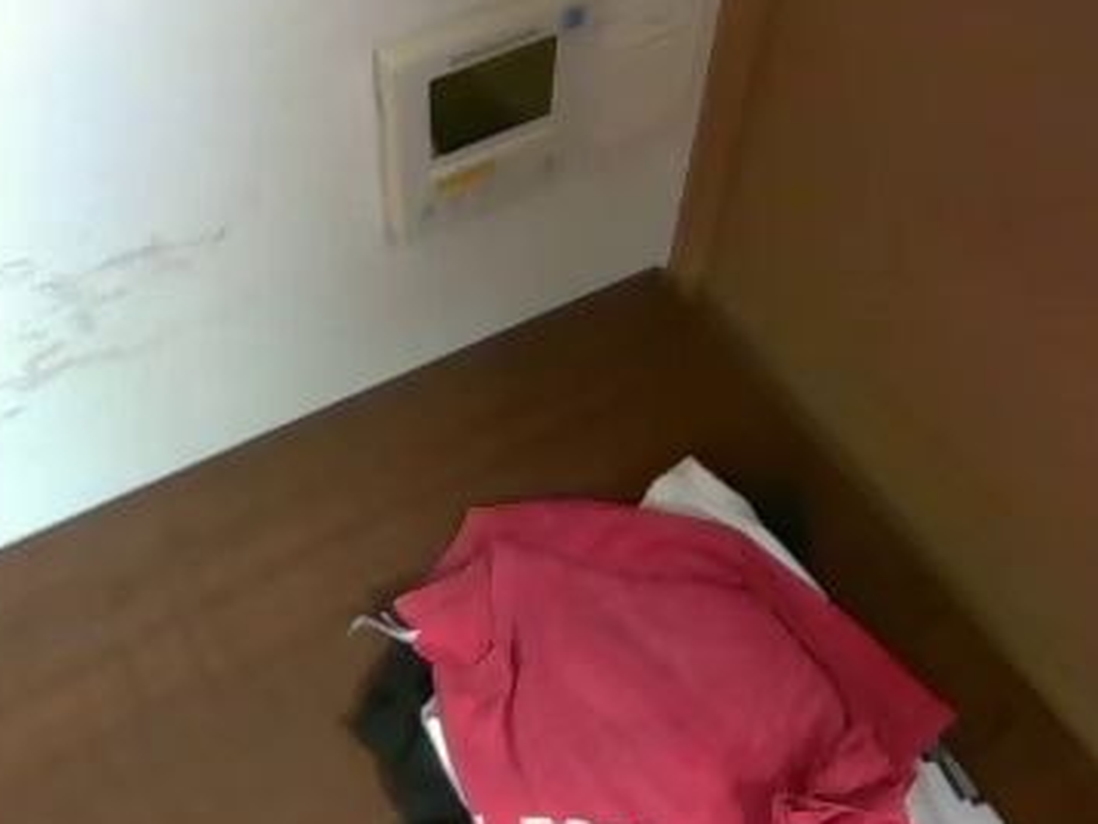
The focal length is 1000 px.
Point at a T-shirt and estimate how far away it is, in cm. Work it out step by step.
Pixel: (687, 727)
Edges: (465, 791), (902, 791)
Span in pixels = 902 - 465 = 437 px
Actual span ≈ 23.7 cm
Depth = focal length · actual span / span in pixels = 1000 · 23.7 / 437 = 54.2 cm
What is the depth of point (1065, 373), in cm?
52.0
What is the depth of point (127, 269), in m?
0.540
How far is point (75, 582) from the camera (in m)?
0.653
